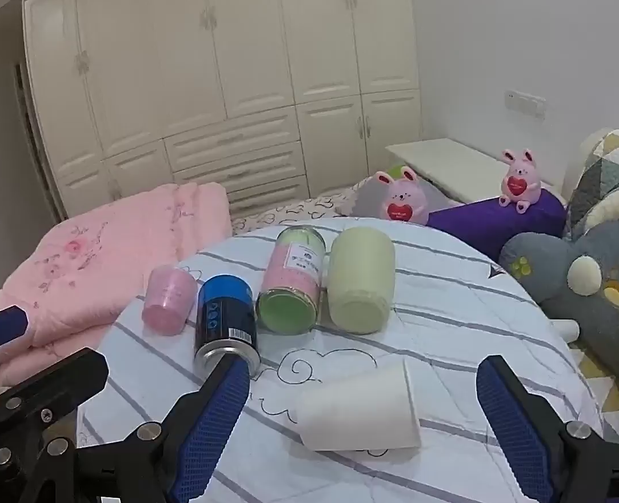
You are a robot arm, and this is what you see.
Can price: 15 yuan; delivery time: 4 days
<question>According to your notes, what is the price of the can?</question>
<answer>15 yuan</answer>
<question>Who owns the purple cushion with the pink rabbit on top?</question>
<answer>I can't tell from the photo.</answer>
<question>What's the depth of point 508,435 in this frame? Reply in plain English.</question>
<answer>Close to 7 centimeters.</answer>
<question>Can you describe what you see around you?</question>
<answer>I'm looking at a round surface covered with a white striped cloth, holding several cups, a can and other containers between my gripper's jaws and beyond. Behind it are pink bedding, two pink rabbit figures, a purple cushion-like object and a grey plush toy. A large pale wardrobe with drawers lines the back of the room.</answer>
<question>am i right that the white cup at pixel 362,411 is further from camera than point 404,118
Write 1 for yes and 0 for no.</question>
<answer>0</answer>
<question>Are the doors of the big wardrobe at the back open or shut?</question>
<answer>They are shut.</answer>
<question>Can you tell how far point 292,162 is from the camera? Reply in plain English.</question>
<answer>Roughly 208 centimeters from the viewpoint.</answer>
